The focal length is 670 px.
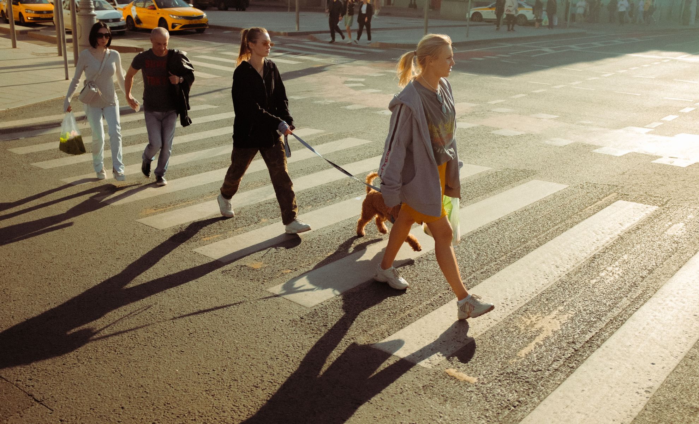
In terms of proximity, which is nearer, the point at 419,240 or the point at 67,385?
the point at 67,385

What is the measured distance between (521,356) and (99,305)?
3063mm

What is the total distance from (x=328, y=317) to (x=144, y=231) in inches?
102

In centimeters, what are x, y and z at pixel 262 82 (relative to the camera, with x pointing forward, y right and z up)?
(619, -81, 120)

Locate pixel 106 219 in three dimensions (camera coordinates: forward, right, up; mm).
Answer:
(6902, -2511, -78)

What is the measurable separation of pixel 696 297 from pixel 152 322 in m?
4.15

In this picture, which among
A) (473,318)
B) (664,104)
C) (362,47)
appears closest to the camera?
(473,318)

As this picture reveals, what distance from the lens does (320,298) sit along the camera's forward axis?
5.19 metres

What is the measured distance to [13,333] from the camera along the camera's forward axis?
4543 millimetres

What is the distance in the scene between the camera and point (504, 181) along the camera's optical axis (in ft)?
27.7

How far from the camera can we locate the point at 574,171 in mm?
8922

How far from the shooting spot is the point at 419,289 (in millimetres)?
5398

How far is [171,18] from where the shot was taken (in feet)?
90.4

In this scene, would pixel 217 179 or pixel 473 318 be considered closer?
pixel 473 318

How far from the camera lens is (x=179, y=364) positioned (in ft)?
13.7

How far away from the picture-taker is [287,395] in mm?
3877

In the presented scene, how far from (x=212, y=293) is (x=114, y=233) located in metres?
1.83

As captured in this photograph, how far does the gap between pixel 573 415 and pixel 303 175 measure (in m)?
5.56

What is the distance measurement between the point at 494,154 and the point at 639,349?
18.4ft

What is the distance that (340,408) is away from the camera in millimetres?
3760

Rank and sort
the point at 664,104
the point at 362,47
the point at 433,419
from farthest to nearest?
the point at 362,47 > the point at 664,104 > the point at 433,419

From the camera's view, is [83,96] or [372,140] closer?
[83,96]

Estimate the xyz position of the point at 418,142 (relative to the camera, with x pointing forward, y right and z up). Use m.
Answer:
(4.56, 0.47, 0.48)
